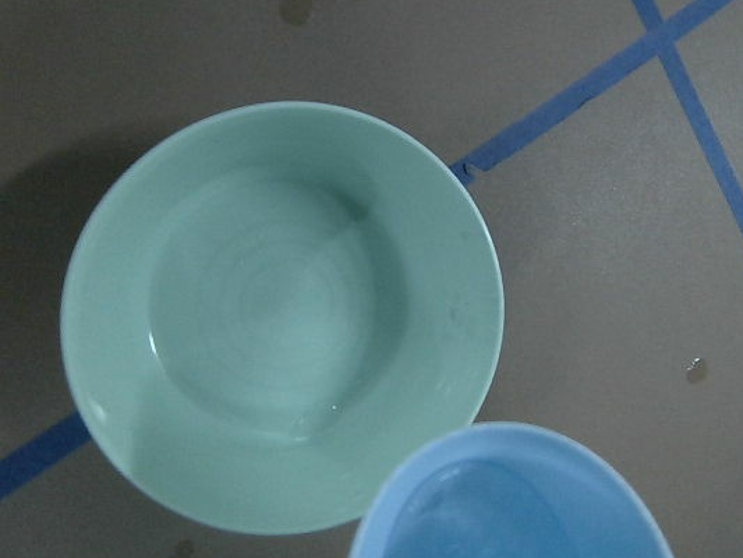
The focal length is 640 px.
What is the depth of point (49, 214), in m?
0.19
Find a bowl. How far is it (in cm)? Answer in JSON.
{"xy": [283, 308], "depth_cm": 21.8}
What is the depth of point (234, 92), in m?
0.21
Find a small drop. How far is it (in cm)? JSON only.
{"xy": [296, 9], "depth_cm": 21.7}
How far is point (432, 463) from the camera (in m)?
0.13
